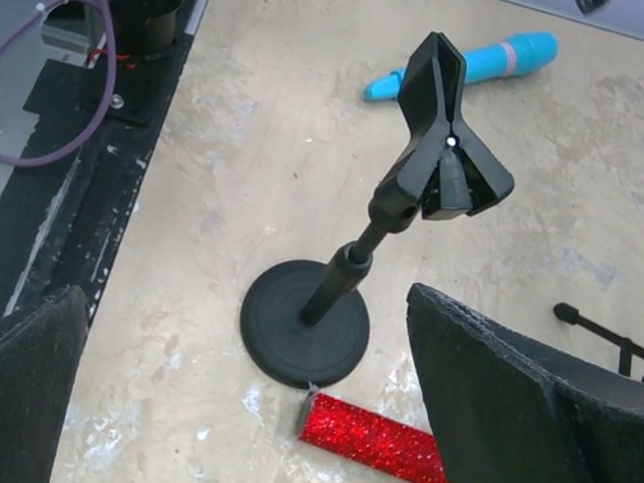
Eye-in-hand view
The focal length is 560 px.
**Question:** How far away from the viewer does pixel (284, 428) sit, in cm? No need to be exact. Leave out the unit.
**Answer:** 44

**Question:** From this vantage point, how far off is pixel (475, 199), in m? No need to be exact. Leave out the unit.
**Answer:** 0.24

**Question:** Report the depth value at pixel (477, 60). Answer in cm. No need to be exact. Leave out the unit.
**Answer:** 62

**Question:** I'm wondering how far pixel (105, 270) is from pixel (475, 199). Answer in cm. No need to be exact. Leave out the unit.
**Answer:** 32

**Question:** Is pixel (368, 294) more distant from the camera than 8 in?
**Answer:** Yes

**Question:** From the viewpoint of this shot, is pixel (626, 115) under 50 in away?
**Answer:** Yes

